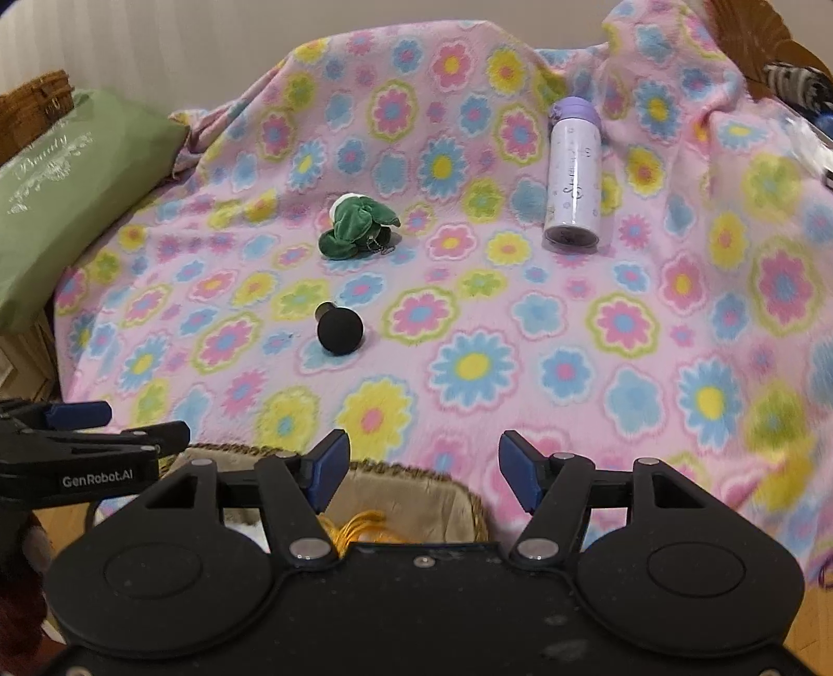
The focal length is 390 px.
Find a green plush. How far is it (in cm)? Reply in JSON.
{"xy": [360, 219], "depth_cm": 40.6}
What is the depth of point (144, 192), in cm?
47.5
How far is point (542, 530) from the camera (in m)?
0.061
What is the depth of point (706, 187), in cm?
29.3
